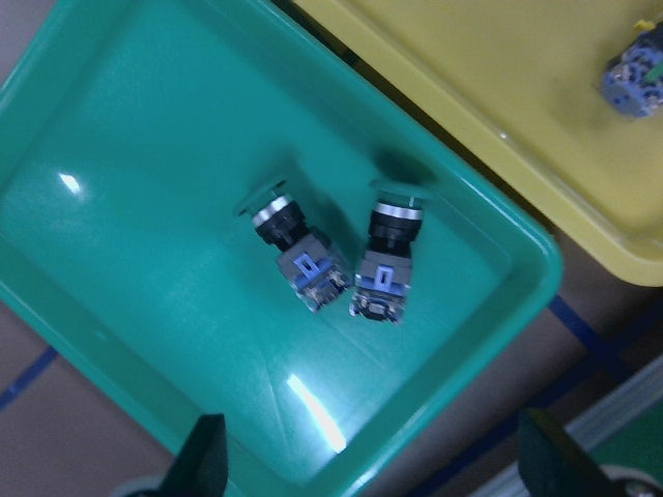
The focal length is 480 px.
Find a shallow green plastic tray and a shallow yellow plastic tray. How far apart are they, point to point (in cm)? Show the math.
Shallow green plastic tray: at (148, 113), depth ≈ 30.5 cm
Shallow yellow plastic tray: at (505, 71), depth ≈ 27.9 cm
Difference in the image plane ≈ 21.7 cm
Depth difference = 30.5 − 27.9 = 2.6 cm
Distance = √(difference in the image plane² + depth difference²) = √(21.7² + 2.6²) = 21.9 cm
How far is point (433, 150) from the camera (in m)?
0.266
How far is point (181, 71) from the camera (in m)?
0.300
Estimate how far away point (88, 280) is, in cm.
32.3
